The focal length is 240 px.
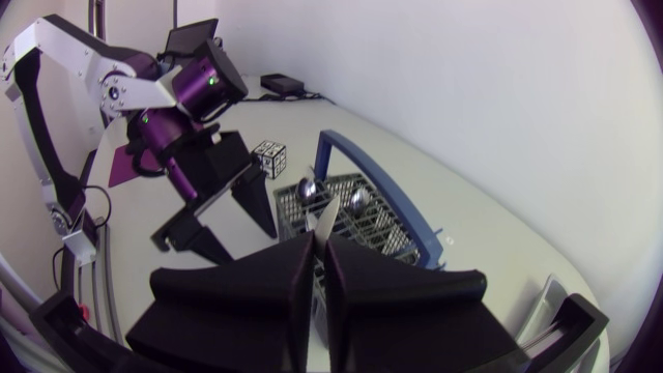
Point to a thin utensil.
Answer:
[322, 220]

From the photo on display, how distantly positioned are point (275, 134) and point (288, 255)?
69.0 cm

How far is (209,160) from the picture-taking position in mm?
193

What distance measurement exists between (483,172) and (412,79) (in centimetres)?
36.1

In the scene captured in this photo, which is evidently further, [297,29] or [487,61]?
[297,29]

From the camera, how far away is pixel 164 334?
0.030 metres

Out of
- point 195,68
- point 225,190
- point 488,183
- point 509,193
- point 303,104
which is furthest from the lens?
point 303,104

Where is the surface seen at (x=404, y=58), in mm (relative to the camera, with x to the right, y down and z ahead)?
(265, -373, 659)

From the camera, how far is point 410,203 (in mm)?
189

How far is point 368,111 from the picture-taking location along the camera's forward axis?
862 mm

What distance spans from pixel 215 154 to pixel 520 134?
66.9 cm

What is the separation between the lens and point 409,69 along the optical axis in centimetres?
66.1

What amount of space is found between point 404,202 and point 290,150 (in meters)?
0.499

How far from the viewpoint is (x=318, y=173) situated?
0.331 meters

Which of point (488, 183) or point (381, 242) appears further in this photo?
point (488, 183)

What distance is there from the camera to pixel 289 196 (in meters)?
0.325

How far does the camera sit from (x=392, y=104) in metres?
0.764

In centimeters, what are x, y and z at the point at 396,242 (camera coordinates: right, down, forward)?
(9.3, 8.6, 27.8)
